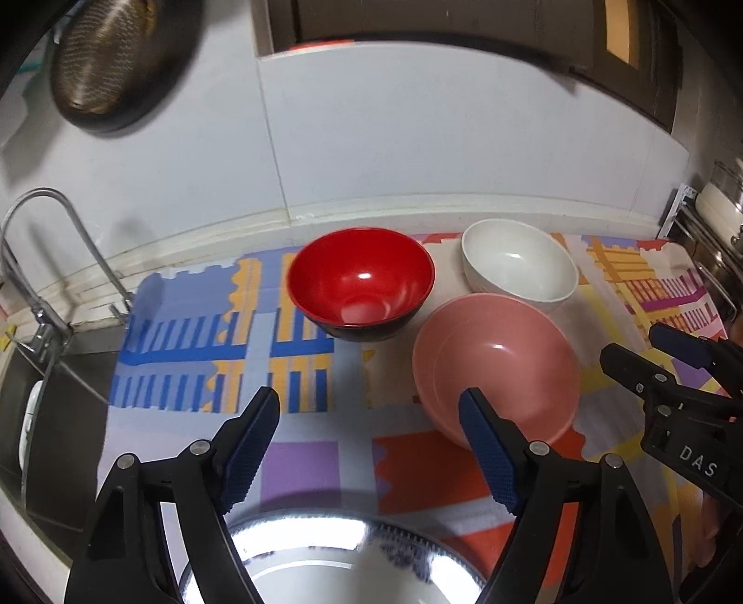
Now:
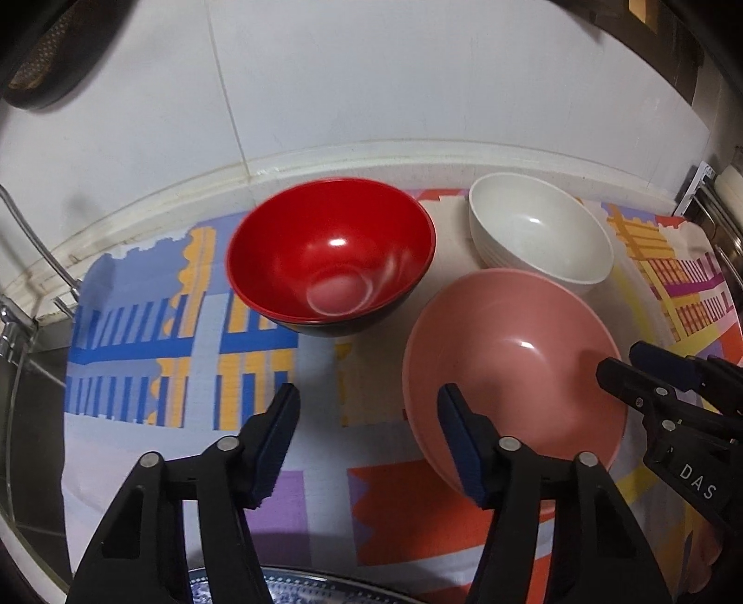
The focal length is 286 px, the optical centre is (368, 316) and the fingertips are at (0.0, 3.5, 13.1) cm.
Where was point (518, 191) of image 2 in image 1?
[503, 233]
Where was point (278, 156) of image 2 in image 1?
[313, 205]
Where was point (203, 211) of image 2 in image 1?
[249, 245]
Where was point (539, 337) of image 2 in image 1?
[512, 343]
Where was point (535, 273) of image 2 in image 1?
[506, 296]
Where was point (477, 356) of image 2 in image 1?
[466, 357]
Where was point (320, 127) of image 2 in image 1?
[348, 183]
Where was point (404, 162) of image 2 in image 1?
[414, 212]
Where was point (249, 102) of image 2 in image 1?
[292, 160]
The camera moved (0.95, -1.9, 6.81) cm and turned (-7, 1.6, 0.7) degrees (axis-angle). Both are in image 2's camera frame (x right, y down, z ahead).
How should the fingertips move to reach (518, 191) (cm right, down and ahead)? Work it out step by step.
In image 1: (503, 233)
Lens distortion: too large to triangulate
Depth by eye ≈ 21.5 cm
Right of the camera ≈ 13.6 cm
Down from the camera ≈ -11.3 cm
From the fingertips = (right, down, depth) - fingertips = (13.6, -11.3, 21.5) - (0.0, 3.5, 13.1) = (13.6, -14.8, 8.4) cm
Between the fingers? no
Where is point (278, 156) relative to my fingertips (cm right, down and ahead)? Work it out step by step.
In image 1: (313, 205)
Lens distortion: too large to triangulate
Depth by eye ≈ 22.9 cm
Right of the camera ≈ -8.5 cm
Down from the camera ≈ -15.0 cm
From the fingertips = (right, down, depth) - fingertips = (-8.5, -15.0, 22.9) - (0.0, 3.5, 13.1) = (-8.5, -18.5, 9.8) cm
Between the fingers? no
